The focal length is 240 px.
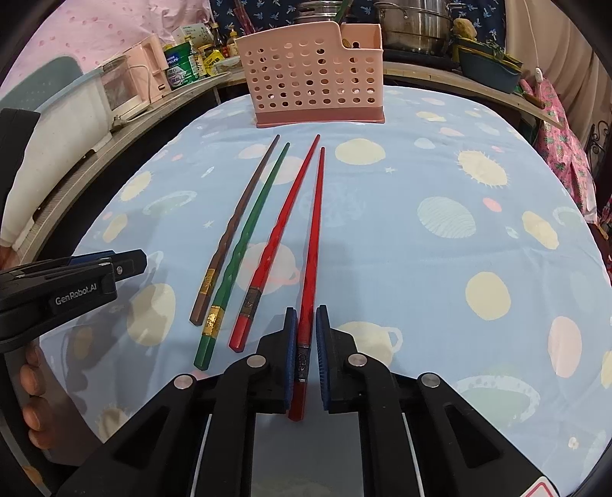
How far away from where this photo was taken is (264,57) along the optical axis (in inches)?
8.53

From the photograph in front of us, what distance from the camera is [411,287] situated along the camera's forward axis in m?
0.130

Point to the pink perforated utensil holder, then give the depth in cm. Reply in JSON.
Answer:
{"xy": [313, 76], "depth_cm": 23.0}

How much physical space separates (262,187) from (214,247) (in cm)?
7.3

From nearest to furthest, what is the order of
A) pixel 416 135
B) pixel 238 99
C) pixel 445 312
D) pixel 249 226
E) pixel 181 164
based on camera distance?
pixel 445 312
pixel 249 226
pixel 416 135
pixel 181 164
pixel 238 99

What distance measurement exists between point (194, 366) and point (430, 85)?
71.7 cm

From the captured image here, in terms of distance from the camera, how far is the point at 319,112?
0.272m

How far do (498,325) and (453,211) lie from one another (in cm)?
9.6

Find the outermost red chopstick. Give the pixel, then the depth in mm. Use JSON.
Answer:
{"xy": [313, 229], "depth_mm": 165}

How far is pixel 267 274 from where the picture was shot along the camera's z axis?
148 mm

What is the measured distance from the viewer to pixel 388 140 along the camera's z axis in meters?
0.233

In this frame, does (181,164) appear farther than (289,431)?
Yes

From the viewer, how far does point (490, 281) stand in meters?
0.120

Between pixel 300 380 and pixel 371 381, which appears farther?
pixel 300 380

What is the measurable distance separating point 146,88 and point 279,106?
58.9 centimetres

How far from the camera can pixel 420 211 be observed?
6.47 inches

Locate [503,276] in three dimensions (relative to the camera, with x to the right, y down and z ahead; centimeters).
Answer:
(13.3, 1.3, 12.0)

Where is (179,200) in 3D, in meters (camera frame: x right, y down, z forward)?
(-0.136, -0.059, 0.221)

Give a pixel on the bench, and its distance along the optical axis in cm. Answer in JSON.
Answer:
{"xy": [440, 267], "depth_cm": 13.4}

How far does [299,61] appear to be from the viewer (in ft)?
0.708
